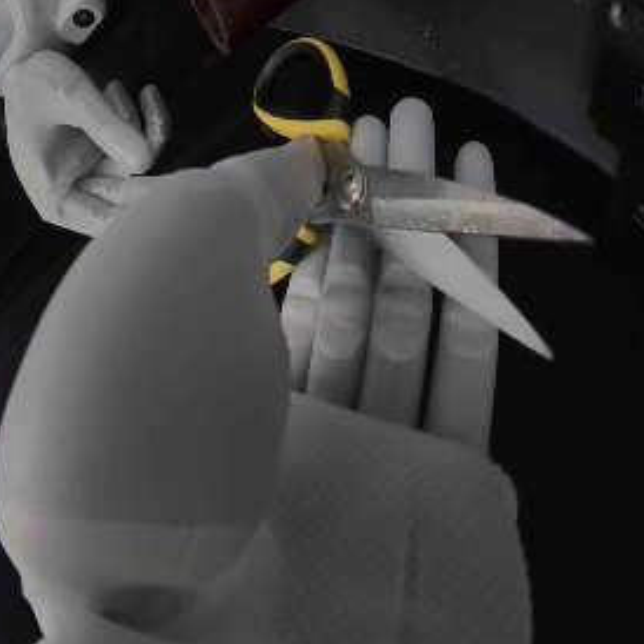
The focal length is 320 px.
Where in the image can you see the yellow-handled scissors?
(377, 203)

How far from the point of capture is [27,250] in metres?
0.888

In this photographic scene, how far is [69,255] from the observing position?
83.9 cm

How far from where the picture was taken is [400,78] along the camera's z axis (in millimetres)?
237

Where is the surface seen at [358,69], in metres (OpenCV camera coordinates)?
(0.045, -0.195, 0.274)

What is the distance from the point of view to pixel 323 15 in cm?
26.5

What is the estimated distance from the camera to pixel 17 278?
89.5 centimetres

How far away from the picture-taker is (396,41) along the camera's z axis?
0.221m

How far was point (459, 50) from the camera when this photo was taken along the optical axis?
17.8 cm

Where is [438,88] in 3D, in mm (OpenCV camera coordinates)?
(97, -135, 212)

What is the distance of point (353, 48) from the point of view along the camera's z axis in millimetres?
270
